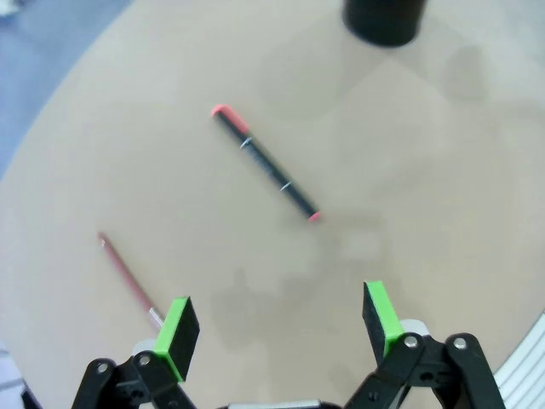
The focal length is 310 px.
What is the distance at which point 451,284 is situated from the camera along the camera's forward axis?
22.6cm

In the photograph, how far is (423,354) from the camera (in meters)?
0.088

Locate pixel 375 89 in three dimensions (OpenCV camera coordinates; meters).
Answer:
(0.092, -0.111, 0.254)

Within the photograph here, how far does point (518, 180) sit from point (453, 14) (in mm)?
188

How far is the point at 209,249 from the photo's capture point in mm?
268

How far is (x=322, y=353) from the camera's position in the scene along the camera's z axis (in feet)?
0.786

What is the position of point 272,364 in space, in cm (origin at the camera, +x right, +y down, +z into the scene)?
(-0.1, 13.2, 24.6)

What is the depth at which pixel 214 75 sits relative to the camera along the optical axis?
0.286 metres

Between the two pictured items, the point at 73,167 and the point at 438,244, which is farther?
the point at 73,167

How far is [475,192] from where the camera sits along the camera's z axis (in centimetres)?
22.9

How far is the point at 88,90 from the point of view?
12.55 inches

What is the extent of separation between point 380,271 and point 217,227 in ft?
0.471

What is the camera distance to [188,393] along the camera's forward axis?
257mm

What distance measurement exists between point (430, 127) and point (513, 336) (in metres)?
0.210

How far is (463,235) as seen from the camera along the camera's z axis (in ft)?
0.747

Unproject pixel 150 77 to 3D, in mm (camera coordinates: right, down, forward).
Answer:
(-136, -148, 301)

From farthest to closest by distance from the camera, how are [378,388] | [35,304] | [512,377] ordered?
[35,304] > [512,377] > [378,388]

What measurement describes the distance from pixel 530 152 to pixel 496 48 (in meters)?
0.117

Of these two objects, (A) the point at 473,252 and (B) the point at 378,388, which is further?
(A) the point at 473,252

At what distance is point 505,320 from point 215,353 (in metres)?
0.268

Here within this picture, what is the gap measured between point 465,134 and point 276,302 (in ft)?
0.736

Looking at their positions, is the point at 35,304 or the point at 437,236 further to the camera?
the point at 35,304

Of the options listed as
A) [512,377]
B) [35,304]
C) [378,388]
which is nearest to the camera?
[378,388]
